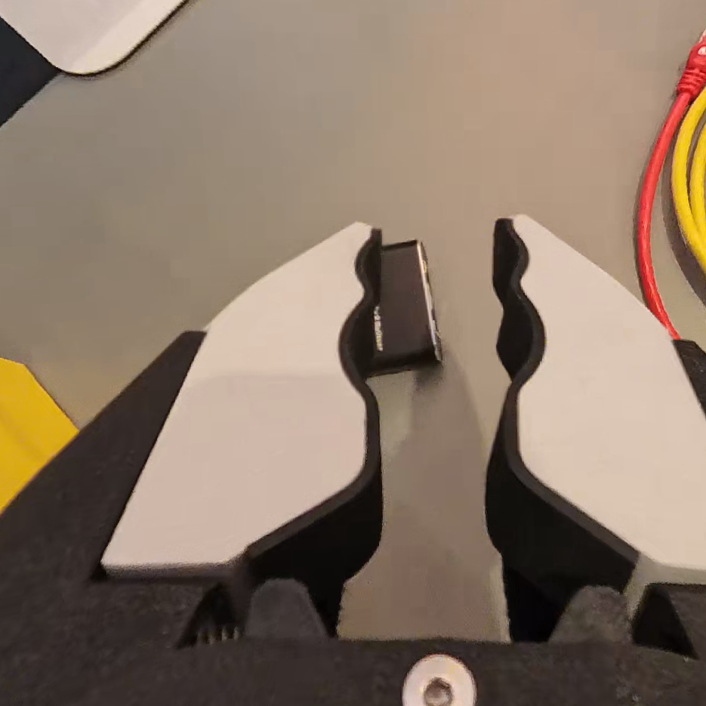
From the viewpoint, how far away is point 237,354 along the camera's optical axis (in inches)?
3.71

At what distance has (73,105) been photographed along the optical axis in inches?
13.07

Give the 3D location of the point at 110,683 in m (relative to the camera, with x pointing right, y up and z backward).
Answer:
(-0.020, -0.028, -0.062)

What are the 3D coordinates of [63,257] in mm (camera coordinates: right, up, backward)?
(-138, 50, -320)

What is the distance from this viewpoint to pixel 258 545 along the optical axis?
7.0cm

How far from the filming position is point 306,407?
8.4 centimetres

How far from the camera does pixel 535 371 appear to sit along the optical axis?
0.280ft

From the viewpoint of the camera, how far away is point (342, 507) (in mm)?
72

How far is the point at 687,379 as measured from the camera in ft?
0.27

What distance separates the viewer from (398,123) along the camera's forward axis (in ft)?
0.93

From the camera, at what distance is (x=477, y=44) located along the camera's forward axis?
27.8cm

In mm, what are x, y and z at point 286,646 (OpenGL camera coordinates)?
(-5, -24, -58)
